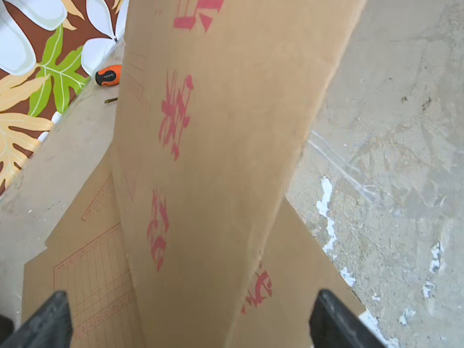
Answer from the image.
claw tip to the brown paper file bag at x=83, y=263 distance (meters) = 0.333
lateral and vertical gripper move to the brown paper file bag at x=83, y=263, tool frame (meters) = 0.138 left, then 0.218 down
